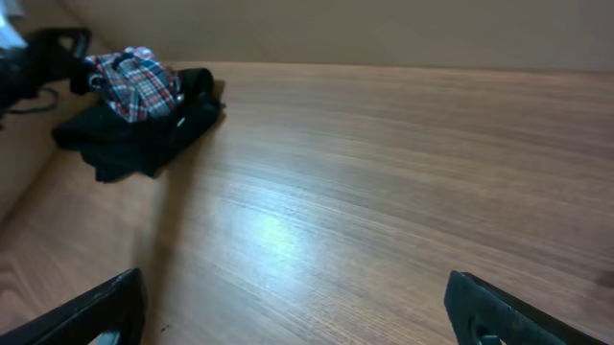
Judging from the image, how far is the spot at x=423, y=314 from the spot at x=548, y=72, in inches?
around 12.8 inches
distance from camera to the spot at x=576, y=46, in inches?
around 13.4 inches
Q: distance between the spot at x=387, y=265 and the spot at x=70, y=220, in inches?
around 25.1 inches
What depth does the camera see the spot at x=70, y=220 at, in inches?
around 24.9 inches
